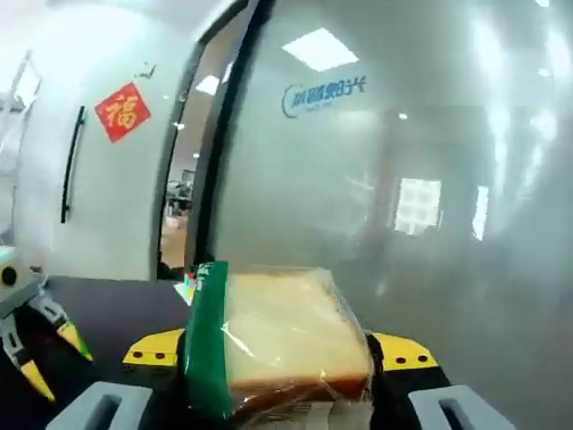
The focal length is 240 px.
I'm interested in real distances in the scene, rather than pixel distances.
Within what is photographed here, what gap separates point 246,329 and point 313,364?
0.089 feet

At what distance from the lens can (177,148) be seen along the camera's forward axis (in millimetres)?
1522

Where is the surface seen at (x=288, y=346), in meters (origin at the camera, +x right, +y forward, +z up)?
(0.001, 0.074, -0.045)

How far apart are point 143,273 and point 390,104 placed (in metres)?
1.79

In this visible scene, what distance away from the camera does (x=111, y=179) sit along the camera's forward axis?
1311mm

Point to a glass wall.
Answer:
(437, 168)

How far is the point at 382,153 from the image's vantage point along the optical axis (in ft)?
1.15

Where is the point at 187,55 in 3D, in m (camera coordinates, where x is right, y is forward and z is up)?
(-0.747, 1.435, 1.240)

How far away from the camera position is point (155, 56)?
51.56 inches

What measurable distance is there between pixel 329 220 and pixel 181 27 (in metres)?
2.00

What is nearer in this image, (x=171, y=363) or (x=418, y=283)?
(x=171, y=363)

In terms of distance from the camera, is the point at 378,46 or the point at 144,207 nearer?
the point at 378,46

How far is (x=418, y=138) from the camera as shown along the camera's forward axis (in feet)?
1.00

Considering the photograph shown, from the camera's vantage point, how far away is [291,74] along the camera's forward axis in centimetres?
55.1

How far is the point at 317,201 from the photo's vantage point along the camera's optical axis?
44.5cm

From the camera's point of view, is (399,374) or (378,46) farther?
(378,46)

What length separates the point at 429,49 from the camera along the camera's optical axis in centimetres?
28.0

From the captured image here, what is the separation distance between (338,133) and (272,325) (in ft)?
1.32
